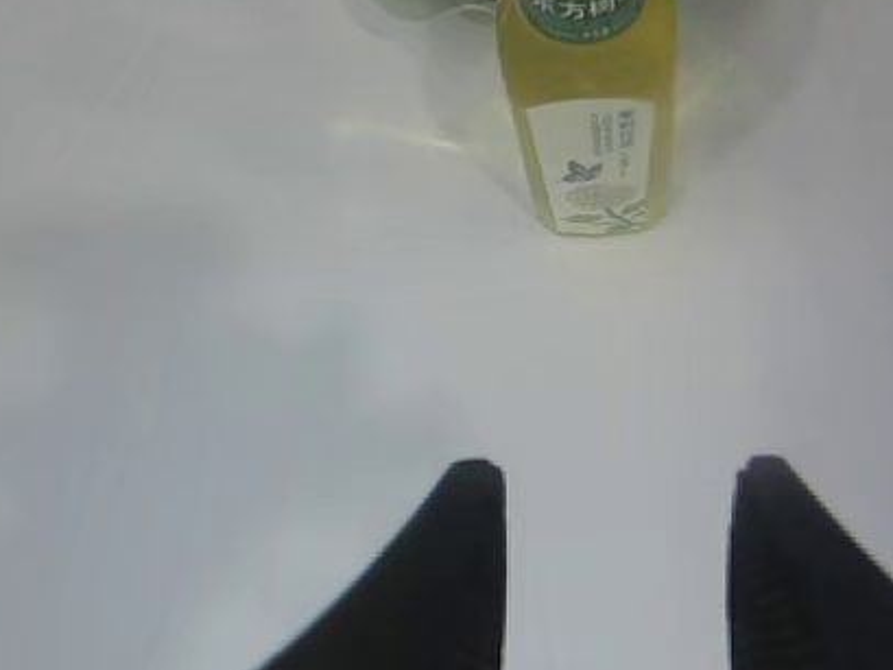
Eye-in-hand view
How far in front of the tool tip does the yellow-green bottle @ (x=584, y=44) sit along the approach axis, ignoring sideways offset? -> 23.7 centimetres
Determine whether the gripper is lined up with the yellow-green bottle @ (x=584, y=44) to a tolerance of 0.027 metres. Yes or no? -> yes
